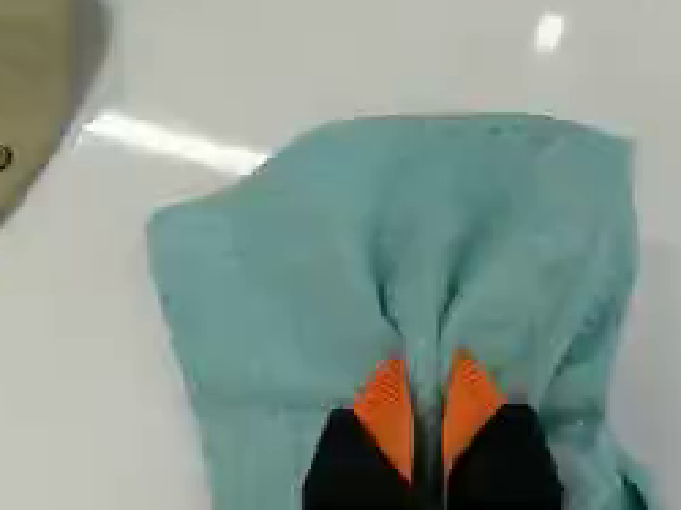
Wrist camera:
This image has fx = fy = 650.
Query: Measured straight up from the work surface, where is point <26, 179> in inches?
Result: 0.0
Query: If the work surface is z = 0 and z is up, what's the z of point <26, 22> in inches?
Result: 1.0
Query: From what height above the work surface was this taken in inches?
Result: 9.7
